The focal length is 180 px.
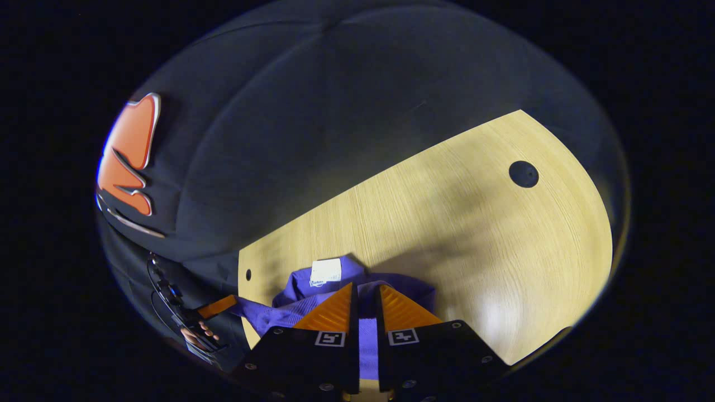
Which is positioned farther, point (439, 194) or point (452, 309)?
point (439, 194)

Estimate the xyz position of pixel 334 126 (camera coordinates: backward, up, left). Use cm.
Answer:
(-20.6, 11.5, 3.1)

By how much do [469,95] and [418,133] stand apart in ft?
0.39

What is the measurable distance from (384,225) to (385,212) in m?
0.03

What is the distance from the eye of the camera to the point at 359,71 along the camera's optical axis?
0.437 ft

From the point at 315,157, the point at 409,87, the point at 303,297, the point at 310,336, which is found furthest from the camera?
the point at 303,297

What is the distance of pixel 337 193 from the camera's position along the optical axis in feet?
1.30

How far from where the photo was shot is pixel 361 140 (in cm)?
24.7

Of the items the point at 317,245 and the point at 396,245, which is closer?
the point at 396,245

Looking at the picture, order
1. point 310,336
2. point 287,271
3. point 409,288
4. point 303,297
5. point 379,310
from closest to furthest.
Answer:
point 310,336 → point 379,310 → point 409,288 → point 303,297 → point 287,271

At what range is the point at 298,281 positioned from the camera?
358 millimetres

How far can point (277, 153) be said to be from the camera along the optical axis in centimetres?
22.3

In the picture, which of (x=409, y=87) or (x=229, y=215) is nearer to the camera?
(x=409, y=87)

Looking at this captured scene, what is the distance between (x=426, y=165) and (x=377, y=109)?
0.17m

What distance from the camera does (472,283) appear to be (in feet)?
0.61

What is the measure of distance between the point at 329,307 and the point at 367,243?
0.22 meters

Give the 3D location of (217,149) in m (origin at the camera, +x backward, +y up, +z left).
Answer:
(-0.169, 0.084, 0.184)

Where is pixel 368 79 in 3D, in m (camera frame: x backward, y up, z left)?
(-0.146, 0.154, -0.011)

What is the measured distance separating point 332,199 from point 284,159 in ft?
0.65

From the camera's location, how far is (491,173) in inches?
9.08

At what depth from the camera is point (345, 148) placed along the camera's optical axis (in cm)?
25.6

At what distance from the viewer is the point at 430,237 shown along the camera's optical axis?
255mm

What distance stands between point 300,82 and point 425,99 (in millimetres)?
158
